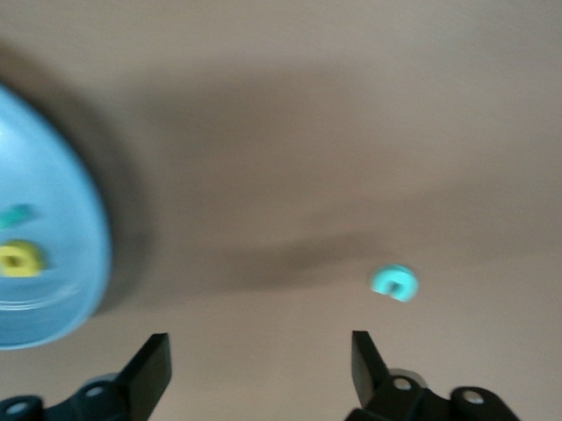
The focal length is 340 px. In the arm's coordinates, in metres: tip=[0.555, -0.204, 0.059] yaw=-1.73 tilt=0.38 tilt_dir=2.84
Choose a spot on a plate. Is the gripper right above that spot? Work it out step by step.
Plate: pixel (71, 264)
Going straight down, the gripper lands at: (272, 264)
Gap right in the image ≈ -0.129 m
Gap up in the image ≈ 0.006 m
Image right, in the arm's axes = (cos(yaw), sin(yaw)) = (cos(-1.73), sin(-1.73)) = (-0.159, -0.987)
Image up, in the arm's axes = (-sin(yaw), cos(yaw)) = (0.987, -0.159)
Move = gap right × image right + gap up × image up = -0.129 × (-0.159, -0.987) + 0.006 × (0.987, -0.159) = (0.026, 0.126) m
Goal = tip + move = (0.555, -0.204) + (0.026, 0.126) = (0.581, -0.078) m
Length of the move = √(0.026² + 0.126²) = 0.129 m
Lined up (within 0.02 m)? 0.129 ≥ 0.02, so no
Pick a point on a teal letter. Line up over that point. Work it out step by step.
Teal letter: pixel (16, 217)
Going straight down, the gripper lands at: (272, 264)
Gap right in the image ≈ -0.155 m
Gap up in the image ≈ 0.039 m
Image right, in the arm's axes = (cos(yaw), sin(yaw)) = (cos(-1.73), sin(-1.73)) = (-0.159, -0.987)
Image up, in the arm's axes = (-sin(yaw), cos(yaw)) = (0.987, -0.159)
Move = gap right × image right + gap up × image up = -0.155 × (-0.159, -0.987) + 0.039 × (0.987, -0.159) = (0.063, 0.147) m
Goal = tip + move = (0.555, -0.204) + (0.063, 0.147) = (0.618, -0.057) m
Length of the move = √(0.063² + 0.147²) = 0.160 m
Lined up already (within 0.02 m)? 0.160 ≥ 0.02, so no
